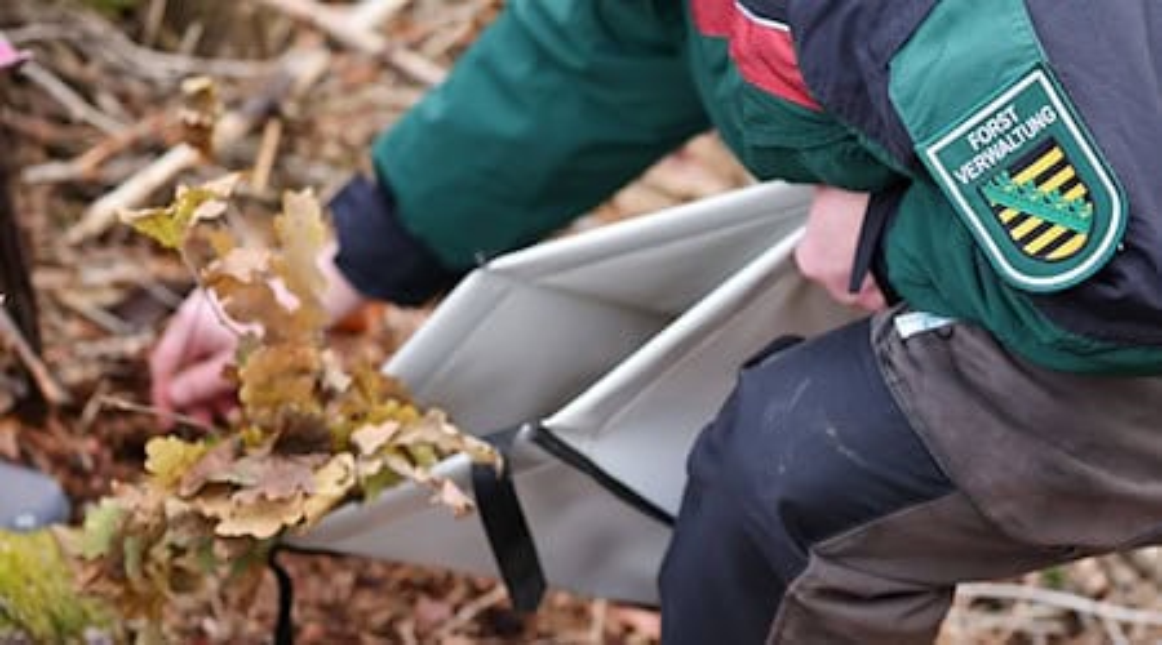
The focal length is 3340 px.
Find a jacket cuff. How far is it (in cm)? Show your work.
Position in the image: (383, 248)
Endpoints: (339, 192), (427, 300)
Size in pixels = √((427 - 339)² + (300 - 192)²) = 139 px
True size ≈ 9.5 cm
Distance from the camera = focal length · true size / size in pixels = 3340 · 9.5 / 139 = 228.3 cm
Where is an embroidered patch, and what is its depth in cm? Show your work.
Position in the image: (1031, 187)
Endpoints: (985, 104), (1085, 277)
Size in pixels = √((1085 - 985)² + (277 - 104)²) = 200 px
True size ≈ 10.5 cm
Distance from the camera = focal length · true size / size in pixels = 3340 · 10.5 / 200 = 175.3 cm
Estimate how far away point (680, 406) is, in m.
2.065
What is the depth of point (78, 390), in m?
2.399
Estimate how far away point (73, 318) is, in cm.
251.3
